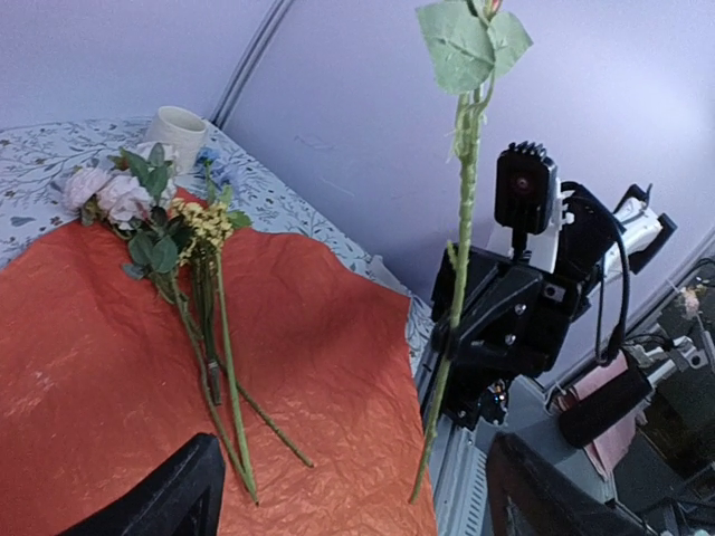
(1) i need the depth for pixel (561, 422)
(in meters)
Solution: 0.703 meters
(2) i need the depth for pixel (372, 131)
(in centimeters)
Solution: 75.4 centimeters
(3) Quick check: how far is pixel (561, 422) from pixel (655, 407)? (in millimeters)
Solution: 4357 millimeters
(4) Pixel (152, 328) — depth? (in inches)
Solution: 14.0 inches
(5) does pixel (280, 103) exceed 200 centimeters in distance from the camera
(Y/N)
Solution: N
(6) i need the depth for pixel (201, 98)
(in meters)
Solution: 0.761 meters
